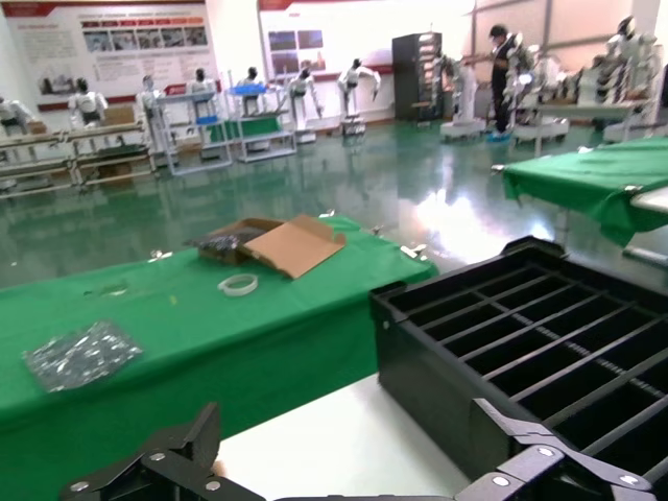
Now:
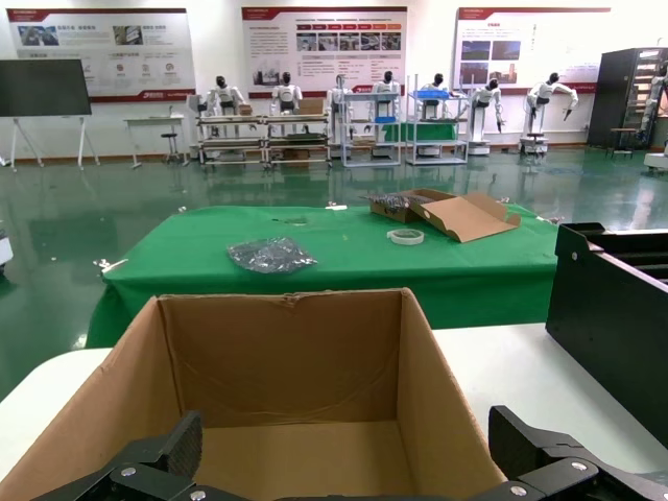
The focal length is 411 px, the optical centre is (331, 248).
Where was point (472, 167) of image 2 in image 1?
[302, 155]
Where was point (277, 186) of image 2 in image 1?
[100, 210]
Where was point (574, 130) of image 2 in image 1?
[383, 108]
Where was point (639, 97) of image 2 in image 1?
[426, 75]
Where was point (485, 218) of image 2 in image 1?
[314, 243]
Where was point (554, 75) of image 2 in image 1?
[357, 61]
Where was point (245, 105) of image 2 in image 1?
[36, 122]
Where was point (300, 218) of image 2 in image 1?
[118, 283]
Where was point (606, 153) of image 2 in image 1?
[412, 126]
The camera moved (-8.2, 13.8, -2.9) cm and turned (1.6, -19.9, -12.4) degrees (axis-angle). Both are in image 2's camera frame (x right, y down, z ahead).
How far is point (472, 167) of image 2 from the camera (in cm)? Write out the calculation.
Match in image 1: (302, 155)
Lens distortion: small
Without the rotation = (302, 155) rotated by (-1.6, 19.9, 12.4) degrees = (467, 175)
Shift in y = 175 - 167 = 8 px, too small to triangulate
Estimated depth ≈ 596.6 cm
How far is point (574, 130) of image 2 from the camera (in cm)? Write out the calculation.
Match in image 1: (383, 108)
Lens distortion: small
Without the rotation = (383, 108) rotated by (-1.6, 19.9, 12.4) degrees = (572, 137)
Shift in y = 137 - 130 = 7 px, too small to triangulate
Estimated depth ≈ 709.4 cm
